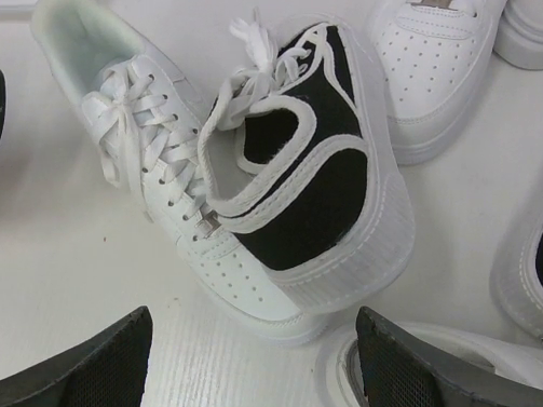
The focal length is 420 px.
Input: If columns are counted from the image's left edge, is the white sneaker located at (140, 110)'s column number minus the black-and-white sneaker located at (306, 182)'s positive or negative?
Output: negative
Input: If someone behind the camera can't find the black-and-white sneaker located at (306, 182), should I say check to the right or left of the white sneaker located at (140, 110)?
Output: right
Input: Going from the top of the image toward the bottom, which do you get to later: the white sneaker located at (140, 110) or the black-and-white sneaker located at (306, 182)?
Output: the black-and-white sneaker
